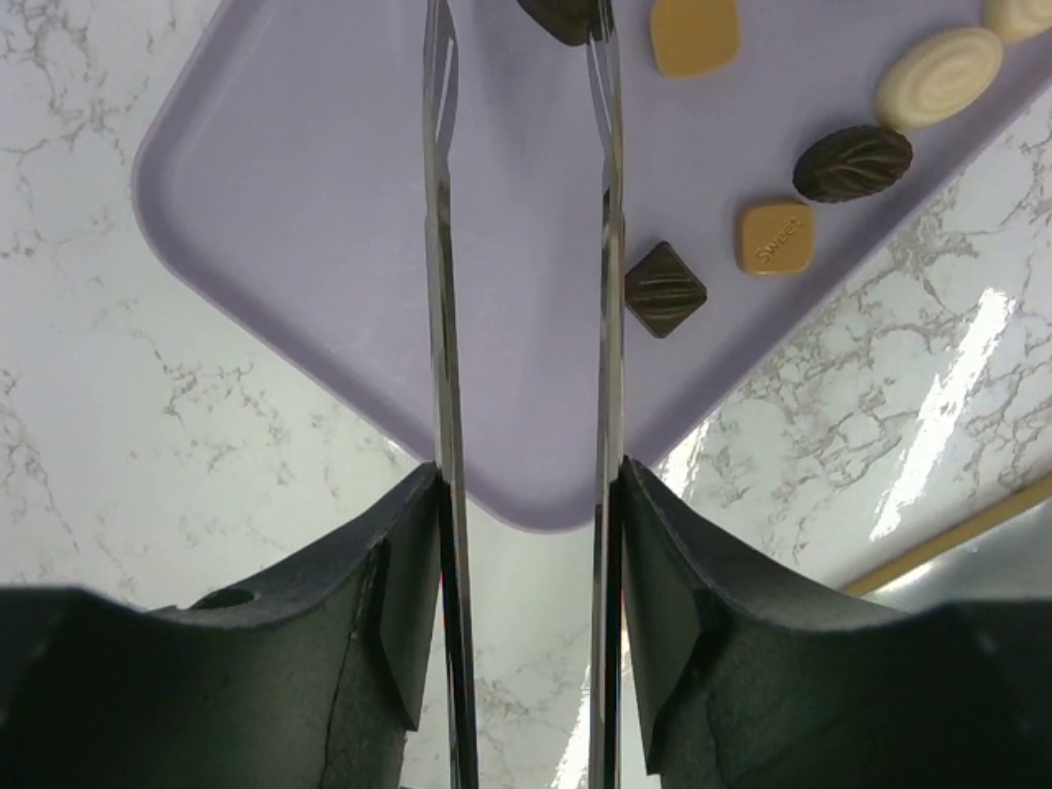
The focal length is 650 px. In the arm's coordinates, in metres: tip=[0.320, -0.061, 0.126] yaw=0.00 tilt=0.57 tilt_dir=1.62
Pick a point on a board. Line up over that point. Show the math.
Board: at (296, 198)
Where the gripper would land: (541, 358)
Error right in the image ≈ -0.090 m
Error up in the image ≈ 0.062 m
Image right, in the arm's axes = (cos(yaw), sin(yaw)) = (cos(0.00), sin(0.00)) = (1.000, 0.000)
Image up, in the arm's axes = (-sin(yaw), cos(yaw)) = (0.000, 1.000)
Move = error right × image right + error up × image up = -0.090 × (1.000, 0.000) + 0.062 × (0.000, 1.000) = (-0.090, 0.062) m
Goal = tip + move = (0.320, -0.061) + (-0.090, 0.062) = (0.230, 0.001) m
Length of the move = √((-0.090)² + 0.062²) = 0.109 m
Lined up before the move (within 0.02 m)? 0.109 ≥ 0.02, so no
